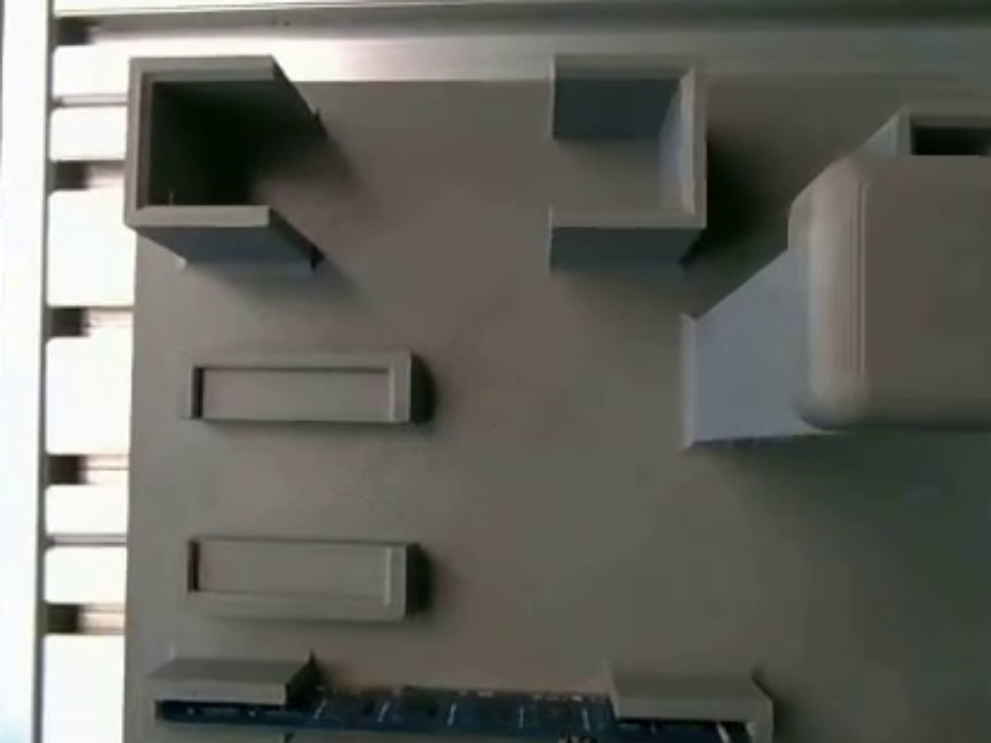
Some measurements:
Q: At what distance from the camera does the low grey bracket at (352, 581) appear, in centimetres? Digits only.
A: 22.9
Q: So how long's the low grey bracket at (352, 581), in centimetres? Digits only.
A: 5.4
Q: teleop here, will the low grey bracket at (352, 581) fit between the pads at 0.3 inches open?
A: nope
